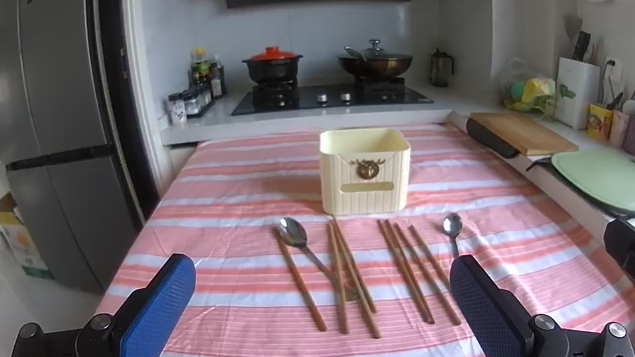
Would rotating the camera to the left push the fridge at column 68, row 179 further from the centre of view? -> no
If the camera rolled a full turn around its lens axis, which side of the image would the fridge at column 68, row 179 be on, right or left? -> left
